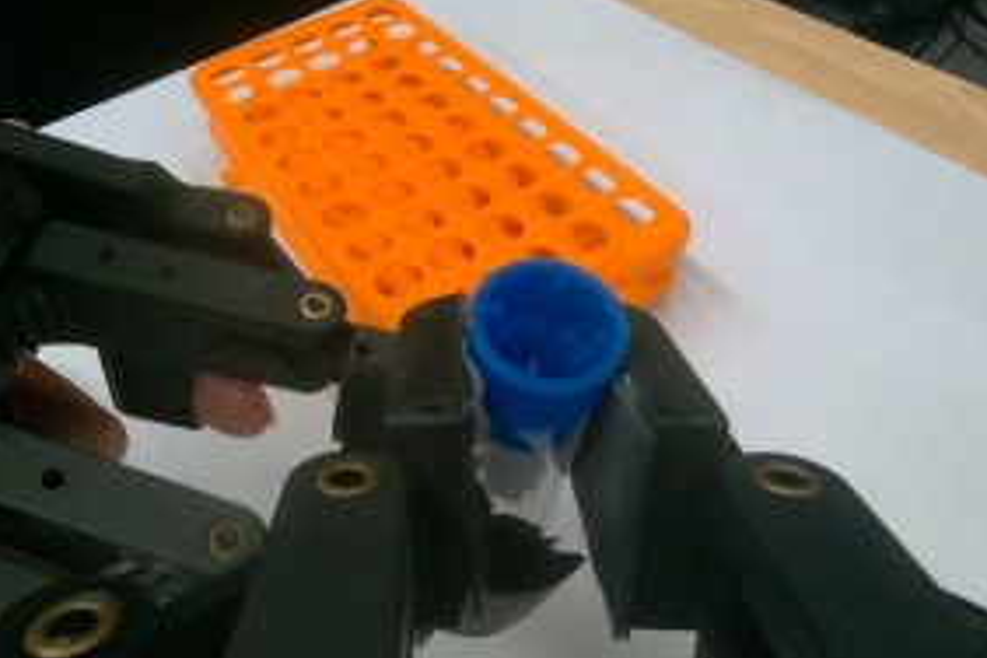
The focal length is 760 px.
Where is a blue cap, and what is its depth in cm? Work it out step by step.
Pixel: (547, 320)
Edge pixels: (537, 259), (562, 432)
Apparent size = √((562 - 537)² + (432 - 259)²) = 175 px
Physical size ≈ 2.2 cm
Depth = focal length × physical size / apparent size = 760 × 2.2 / 175 = 9.6 cm
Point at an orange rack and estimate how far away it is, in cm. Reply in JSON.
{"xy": [428, 180], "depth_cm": 31.4}
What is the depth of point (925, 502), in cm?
25.2
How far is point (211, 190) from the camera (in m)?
0.133
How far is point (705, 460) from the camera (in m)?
0.074
